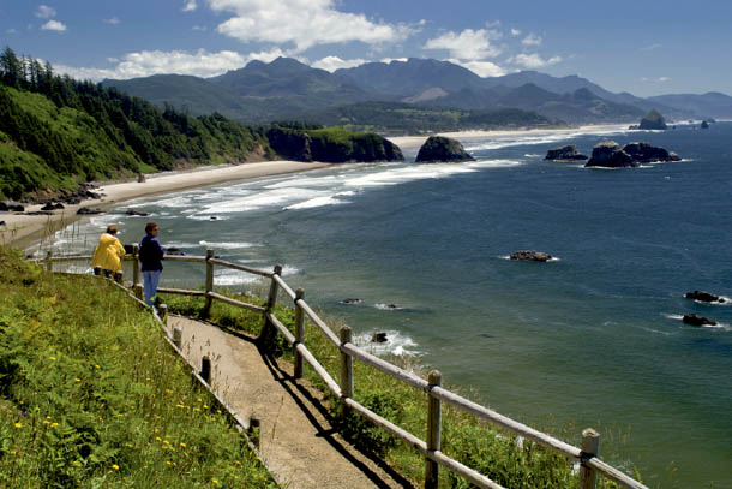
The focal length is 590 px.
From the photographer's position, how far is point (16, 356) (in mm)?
7109

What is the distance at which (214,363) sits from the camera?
11352 mm

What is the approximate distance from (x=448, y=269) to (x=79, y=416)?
121ft

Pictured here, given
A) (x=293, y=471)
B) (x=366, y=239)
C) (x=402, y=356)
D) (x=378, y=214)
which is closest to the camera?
(x=293, y=471)

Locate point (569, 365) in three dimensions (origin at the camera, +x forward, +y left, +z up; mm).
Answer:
(25109, -8634, -5145)

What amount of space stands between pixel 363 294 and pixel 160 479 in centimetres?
2947

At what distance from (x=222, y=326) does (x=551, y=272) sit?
3094 cm

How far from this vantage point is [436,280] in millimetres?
38656

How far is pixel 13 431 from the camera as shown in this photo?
5523 mm

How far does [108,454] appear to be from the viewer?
5.44m

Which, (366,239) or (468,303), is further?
(366,239)

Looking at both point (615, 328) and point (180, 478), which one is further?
point (615, 328)

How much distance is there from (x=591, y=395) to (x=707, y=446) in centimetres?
427

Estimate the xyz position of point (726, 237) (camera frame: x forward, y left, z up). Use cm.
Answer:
(5259, -3206, 64)

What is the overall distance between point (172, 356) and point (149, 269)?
5768 millimetres

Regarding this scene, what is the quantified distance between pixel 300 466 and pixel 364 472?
0.86 meters

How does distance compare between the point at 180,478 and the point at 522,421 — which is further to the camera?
the point at 522,421

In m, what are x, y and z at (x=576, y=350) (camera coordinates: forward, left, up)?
(26.94, -9.59, -4.81)

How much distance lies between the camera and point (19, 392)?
21.3ft

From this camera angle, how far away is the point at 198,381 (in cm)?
841

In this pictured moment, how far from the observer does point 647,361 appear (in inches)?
1022

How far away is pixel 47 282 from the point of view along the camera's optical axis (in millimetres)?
12305

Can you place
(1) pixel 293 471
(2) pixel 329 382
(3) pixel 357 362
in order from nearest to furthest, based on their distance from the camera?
(1) pixel 293 471 < (2) pixel 329 382 < (3) pixel 357 362
